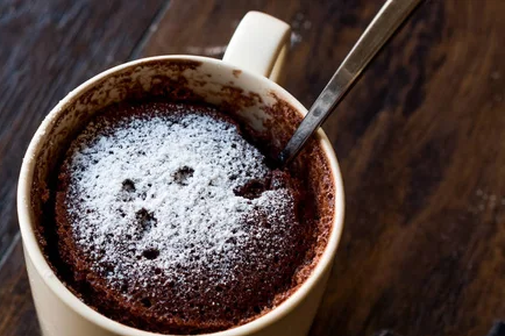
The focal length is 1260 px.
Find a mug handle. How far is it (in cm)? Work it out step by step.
Pixel: (260, 44)
Endpoints: (241, 68), (278, 20)
Apparent size = sqrt((278 - 241)**2 + (68 - 20)**2) = 61 px
Real size ~ 1.7 cm
Depth = focal length * real size / apparent size = 1260 * 1.7 / 61 = 35.1 cm
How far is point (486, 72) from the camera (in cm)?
42.7
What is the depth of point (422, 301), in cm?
39.4
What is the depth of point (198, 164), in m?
0.340
